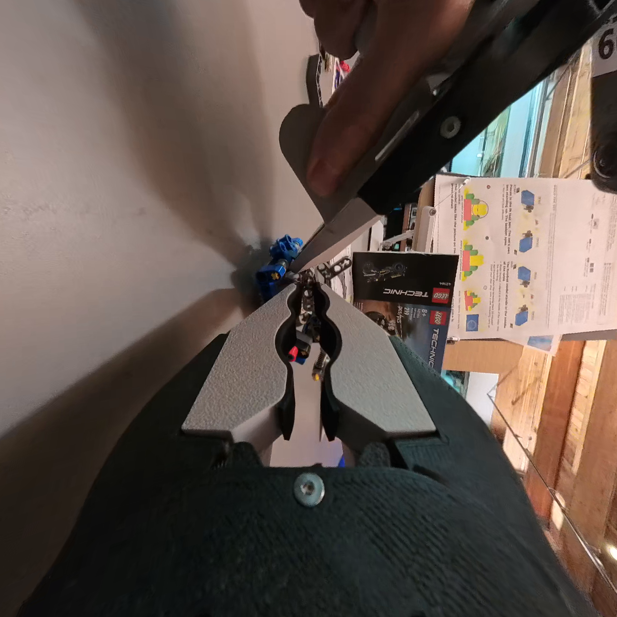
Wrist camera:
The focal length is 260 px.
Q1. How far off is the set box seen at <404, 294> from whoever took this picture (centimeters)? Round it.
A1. 36 cm.

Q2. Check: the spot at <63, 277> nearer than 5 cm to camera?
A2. No.

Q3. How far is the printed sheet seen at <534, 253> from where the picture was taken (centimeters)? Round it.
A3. 47 cm.

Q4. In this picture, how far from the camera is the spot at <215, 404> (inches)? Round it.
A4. 3 in.

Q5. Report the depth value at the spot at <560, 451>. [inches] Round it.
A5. 169 in.

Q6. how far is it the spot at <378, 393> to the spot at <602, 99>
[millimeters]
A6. 159 mm.

